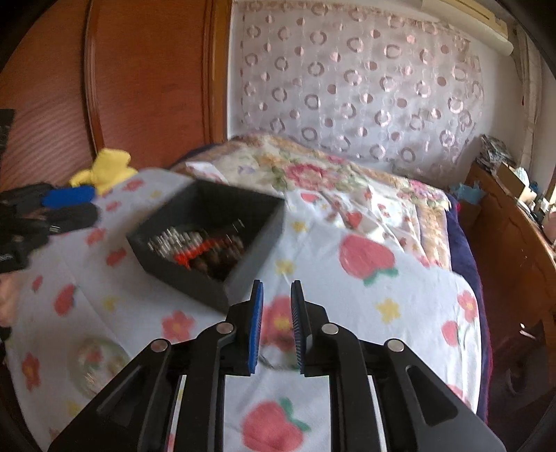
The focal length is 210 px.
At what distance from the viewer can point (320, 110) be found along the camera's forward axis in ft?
5.462

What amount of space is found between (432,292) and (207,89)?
4.423 ft

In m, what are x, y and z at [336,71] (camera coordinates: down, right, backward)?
(-1.388, 0.508, -1.377)

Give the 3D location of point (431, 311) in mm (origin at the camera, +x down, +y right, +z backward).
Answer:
(91, 182, -192)

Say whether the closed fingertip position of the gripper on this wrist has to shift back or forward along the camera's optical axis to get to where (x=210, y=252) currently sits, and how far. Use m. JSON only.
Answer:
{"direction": "forward", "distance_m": 0.061}

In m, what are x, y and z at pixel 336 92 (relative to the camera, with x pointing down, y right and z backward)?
(-1.224, 0.513, -1.504)

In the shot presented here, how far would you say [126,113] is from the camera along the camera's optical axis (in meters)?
0.635

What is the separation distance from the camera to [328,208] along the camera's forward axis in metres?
0.788

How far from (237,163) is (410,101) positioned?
153.1 centimetres

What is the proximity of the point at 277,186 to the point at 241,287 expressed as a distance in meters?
0.755

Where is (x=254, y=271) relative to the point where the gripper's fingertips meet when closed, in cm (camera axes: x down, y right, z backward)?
(-0.2, -2.2, -6.9)

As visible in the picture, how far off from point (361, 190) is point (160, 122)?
101.0 cm

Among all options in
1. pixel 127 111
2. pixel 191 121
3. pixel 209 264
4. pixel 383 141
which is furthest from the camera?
pixel 383 141

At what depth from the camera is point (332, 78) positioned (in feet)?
4.714

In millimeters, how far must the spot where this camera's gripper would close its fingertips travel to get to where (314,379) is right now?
90

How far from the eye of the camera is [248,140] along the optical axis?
47.49 inches

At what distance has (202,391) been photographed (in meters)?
0.046

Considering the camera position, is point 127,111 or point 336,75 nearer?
point 127,111

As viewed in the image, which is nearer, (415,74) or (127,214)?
(127,214)

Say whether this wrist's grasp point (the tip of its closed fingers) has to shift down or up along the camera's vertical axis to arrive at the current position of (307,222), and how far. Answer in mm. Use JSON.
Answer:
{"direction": "up", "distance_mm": 53}

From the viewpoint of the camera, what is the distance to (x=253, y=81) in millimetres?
1700

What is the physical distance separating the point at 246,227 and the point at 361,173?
1.007 metres

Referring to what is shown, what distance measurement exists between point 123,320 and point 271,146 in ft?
3.890

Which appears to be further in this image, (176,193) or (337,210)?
(337,210)

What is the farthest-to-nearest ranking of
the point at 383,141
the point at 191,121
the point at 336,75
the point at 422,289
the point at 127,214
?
the point at 383,141, the point at 336,75, the point at 191,121, the point at 127,214, the point at 422,289

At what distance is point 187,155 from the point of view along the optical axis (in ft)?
3.526

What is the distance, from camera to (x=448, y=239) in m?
0.725
